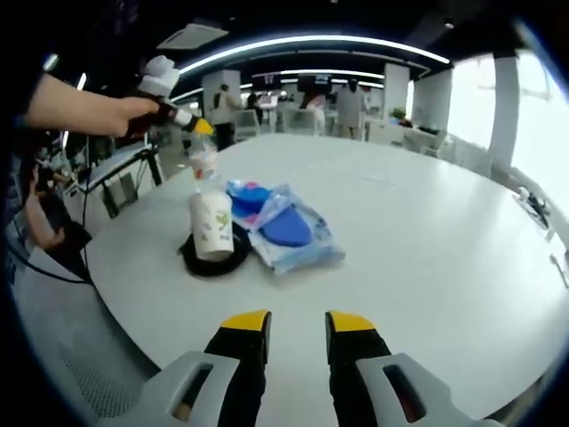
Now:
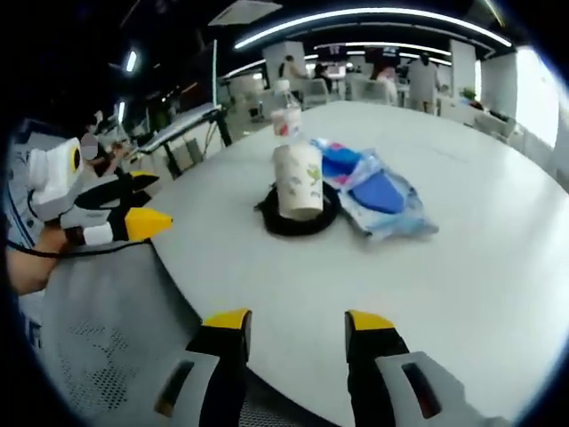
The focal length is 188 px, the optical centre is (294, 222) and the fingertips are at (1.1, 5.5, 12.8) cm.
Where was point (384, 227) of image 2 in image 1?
[288, 260]
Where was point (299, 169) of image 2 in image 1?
[209, 215]
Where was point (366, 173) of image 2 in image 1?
[274, 210]
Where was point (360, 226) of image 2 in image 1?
[267, 262]
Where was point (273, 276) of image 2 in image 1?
[195, 313]
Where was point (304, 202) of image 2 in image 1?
[215, 245]
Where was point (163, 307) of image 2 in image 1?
[112, 346]
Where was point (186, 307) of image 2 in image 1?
[133, 346]
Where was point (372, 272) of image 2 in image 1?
[281, 302]
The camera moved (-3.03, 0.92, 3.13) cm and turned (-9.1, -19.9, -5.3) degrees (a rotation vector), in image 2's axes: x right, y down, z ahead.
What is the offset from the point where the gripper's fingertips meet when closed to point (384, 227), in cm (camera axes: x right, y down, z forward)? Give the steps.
In image 1: (288, 260)
Lens distortion: too large to triangulate
Depth by eye ≈ 19.2 cm
Right of the camera ≈ 10.0 cm
Down from the camera ≈ 0.5 cm
Offset = (right, down, depth) − fingertips = (10.0, 0.5, 19.2) − (1.1, 5.5, 12.8) = (8.9, -5.0, 6.4) cm
If I closed now, would that point be between the fingertips? no
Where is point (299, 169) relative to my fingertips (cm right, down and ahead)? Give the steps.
In image 1: (209, 215)
Lens distortion: too large to triangulate
Depth by eye ≈ 21.3 cm
Right of the camera ≈ 0.6 cm
Down from the camera ≈ -6.2 cm
Offset = (right, down, depth) − fingertips = (0.6, -6.2, 21.3) − (1.1, 5.5, 12.8) = (-0.5, -11.7, 8.5) cm
If I closed now, would that point be between the fingertips? no
